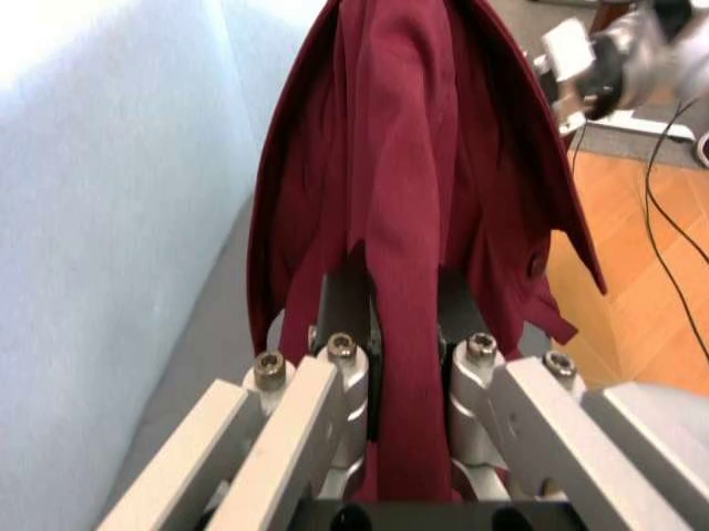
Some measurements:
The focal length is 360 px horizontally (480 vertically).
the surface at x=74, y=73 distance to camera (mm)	400
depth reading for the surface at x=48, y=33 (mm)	378
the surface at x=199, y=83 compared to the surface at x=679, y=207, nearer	surface at x=199, y=83
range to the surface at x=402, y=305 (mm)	102
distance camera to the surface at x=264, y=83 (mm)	659
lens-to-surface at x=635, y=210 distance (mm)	1262
